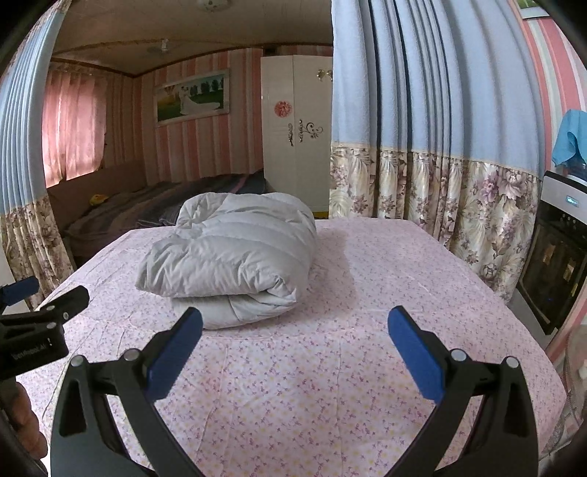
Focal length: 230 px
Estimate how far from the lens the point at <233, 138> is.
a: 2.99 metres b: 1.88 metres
a
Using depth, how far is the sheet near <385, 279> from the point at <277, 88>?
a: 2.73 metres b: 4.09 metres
a
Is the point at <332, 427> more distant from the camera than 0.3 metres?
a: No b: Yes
a
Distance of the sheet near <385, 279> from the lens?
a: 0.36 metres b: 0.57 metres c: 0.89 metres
a
